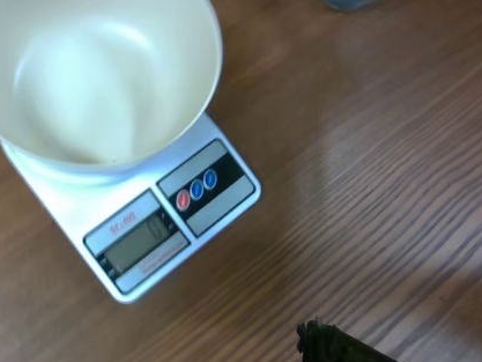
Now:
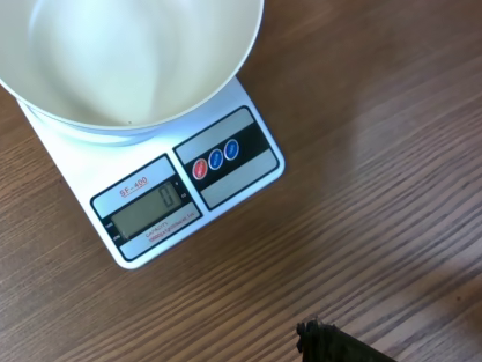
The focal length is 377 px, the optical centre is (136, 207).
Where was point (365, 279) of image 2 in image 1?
[352, 288]
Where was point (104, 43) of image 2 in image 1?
[83, 94]
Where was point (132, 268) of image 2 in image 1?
[129, 301]
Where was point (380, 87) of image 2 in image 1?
[336, 111]
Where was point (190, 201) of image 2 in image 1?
[177, 231]
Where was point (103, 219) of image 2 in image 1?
[96, 255]
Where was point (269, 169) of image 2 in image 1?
[247, 194]
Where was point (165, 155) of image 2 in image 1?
[150, 190]
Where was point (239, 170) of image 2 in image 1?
[220, 197]
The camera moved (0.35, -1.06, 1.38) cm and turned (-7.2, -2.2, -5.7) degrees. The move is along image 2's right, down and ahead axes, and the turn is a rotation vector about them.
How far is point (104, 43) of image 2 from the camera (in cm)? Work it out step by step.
Same point in image 1: (83, 94)
Lens distortion: small
Without the rotation = (83, 94) rotated by (7.2, 2.2, 5.7) degrees = (110, 36)
Disparity in y = 36 - 43 = -7 px, too small to triangulate
Depth by eye ~ 26.7 cm
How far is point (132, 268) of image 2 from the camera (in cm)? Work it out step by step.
Same point in image 1: (129, 301)
Lens distortion: small
Without the rotation = (129, 301) rotated by (7.2, 2.2, 5.7) degrees = (137, 252)
Disparity in y = 252 - 268 = -16 px
Pixels from centre = 252 - 207 = 45 px
Depth = (focal length * move down - pixels from centre * move ahead) / disparity = (377 * (-1.06) - 45 * 1.38) / (-16) = (-399.62 - 62.1) / (-16) = -461.72 / (-16) = 28.9 cm
